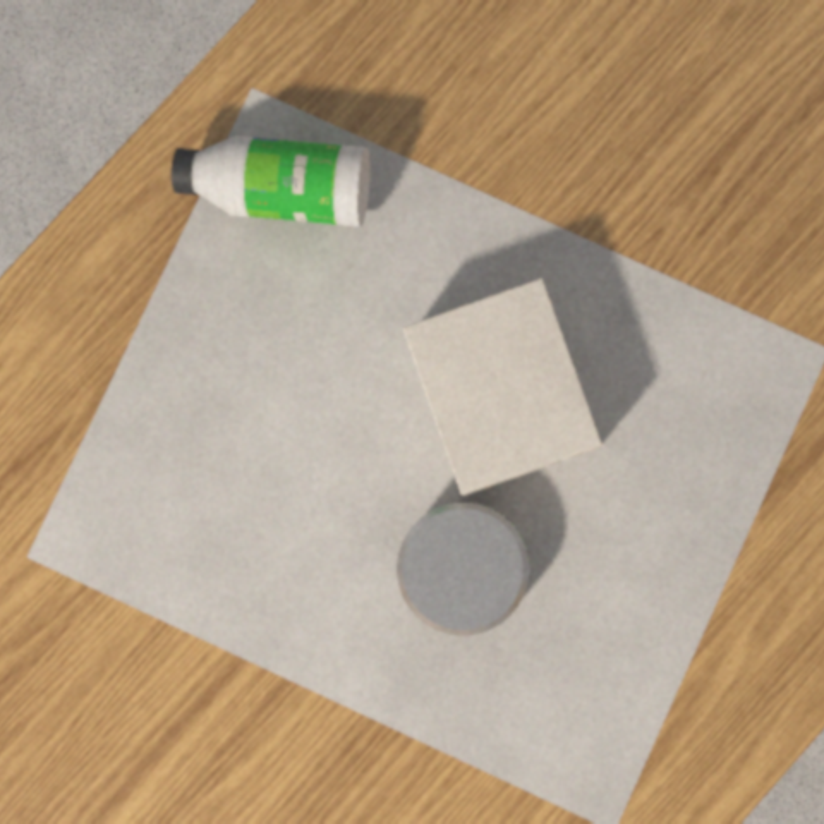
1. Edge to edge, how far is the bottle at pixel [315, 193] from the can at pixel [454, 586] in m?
0.191
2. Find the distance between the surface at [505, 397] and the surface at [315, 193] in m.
0.179
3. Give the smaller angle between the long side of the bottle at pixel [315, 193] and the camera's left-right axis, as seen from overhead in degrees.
6
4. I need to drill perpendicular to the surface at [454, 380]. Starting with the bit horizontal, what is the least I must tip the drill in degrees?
90
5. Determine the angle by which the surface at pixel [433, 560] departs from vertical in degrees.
90
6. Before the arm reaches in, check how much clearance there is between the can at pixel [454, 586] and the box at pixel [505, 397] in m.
0.005
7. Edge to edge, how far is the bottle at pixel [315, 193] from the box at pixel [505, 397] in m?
0.076
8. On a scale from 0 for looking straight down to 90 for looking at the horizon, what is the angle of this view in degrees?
6
